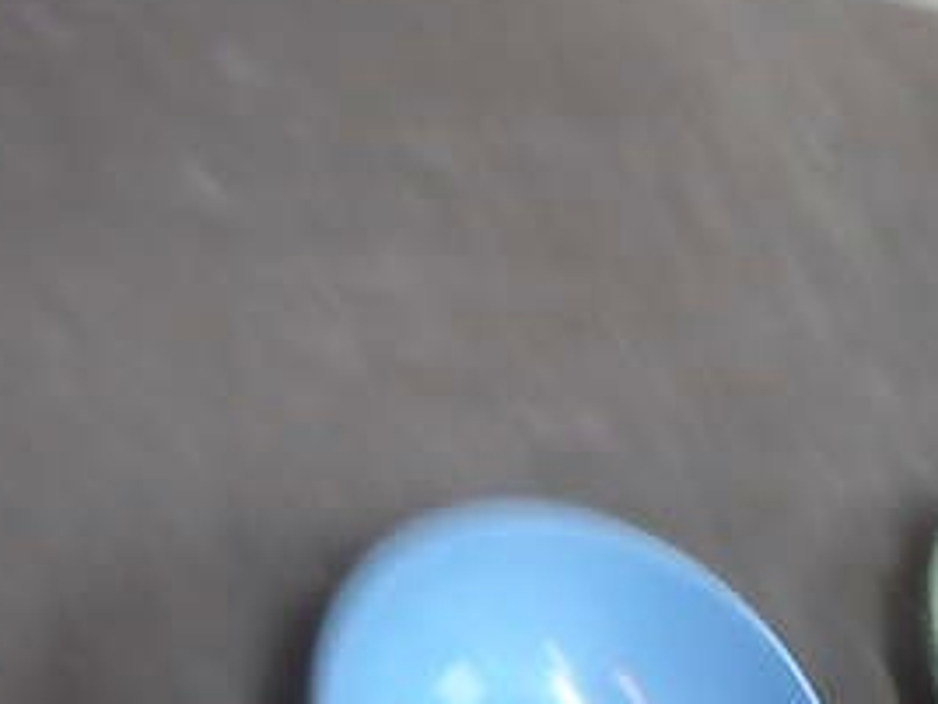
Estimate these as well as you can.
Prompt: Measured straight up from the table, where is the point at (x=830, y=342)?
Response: about 0.000 m

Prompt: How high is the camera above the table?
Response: about 0.340 m

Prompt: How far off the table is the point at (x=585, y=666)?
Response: about 0.024 m

